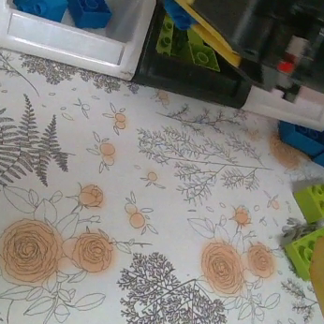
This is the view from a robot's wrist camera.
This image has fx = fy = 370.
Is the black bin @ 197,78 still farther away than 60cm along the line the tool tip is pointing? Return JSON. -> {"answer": false}
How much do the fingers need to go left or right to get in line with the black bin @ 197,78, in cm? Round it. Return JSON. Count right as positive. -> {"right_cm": 5}
